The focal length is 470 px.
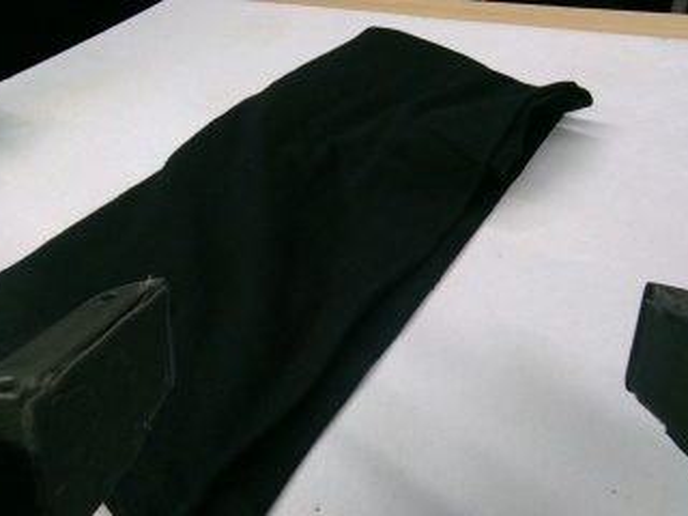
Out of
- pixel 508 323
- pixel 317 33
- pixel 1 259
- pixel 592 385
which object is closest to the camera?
pixel 592 385

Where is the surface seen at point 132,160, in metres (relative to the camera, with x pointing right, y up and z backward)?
(-0.158, 0.073, -0.350)

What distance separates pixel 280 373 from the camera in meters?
0.196

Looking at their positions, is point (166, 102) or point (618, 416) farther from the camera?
point (166, 102)

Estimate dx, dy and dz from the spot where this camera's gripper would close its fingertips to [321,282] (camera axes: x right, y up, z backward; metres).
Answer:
(-0.022, -0.003, -0.114)

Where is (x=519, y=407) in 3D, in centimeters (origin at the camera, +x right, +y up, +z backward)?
(6.4, -5.5, -16.8)

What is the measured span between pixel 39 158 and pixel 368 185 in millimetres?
290

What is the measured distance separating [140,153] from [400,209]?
0.716ft

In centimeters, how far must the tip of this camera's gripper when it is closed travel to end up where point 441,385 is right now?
8.4

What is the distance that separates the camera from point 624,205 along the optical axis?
22.5 cm

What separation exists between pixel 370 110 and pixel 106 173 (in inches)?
7.89

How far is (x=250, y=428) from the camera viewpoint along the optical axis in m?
0.180

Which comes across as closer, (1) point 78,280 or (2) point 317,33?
(1) point 78,280

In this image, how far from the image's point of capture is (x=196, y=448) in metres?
0.179

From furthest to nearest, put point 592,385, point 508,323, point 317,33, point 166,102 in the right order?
point 317,33
point 166,102
point 508,323
point 592,385

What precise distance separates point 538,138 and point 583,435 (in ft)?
0.583

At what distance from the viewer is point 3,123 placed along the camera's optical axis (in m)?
0.448

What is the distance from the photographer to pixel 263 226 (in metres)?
0.262

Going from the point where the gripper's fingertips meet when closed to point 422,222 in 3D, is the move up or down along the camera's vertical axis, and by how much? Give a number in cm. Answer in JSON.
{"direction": "up", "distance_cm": 2.7}

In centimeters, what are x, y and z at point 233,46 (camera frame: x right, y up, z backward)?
(-11.1, 21.4, -47.2)

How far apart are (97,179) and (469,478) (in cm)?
31.7

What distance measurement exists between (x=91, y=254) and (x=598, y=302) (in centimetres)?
26.8

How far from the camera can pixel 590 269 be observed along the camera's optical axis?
0.667ft

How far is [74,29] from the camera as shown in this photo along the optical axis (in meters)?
0.628

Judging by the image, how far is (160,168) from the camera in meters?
0.325

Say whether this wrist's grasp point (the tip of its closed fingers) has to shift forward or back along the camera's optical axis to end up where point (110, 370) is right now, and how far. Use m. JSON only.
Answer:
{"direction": "back", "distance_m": 0.044}

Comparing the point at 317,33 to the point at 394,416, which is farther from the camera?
the point at 317,33
